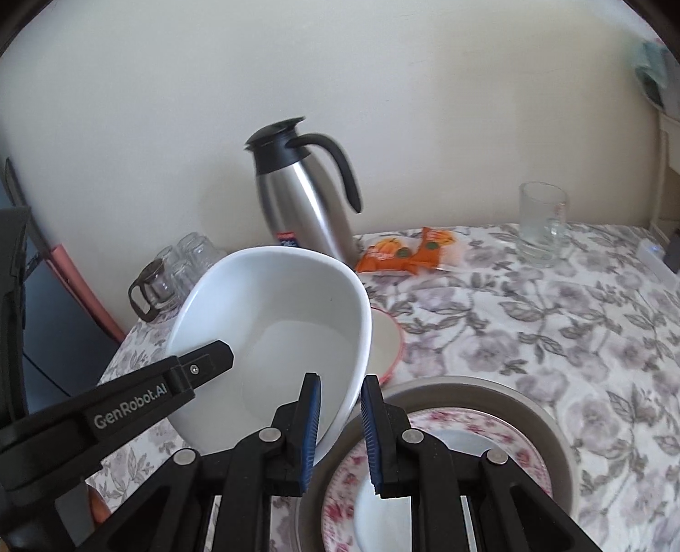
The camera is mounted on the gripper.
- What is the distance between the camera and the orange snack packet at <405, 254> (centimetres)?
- 42.4 centimetres
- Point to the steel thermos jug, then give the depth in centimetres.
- <305, 206>, 40.0 centimetres
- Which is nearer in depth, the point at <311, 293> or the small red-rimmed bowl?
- The point at <311, 293>
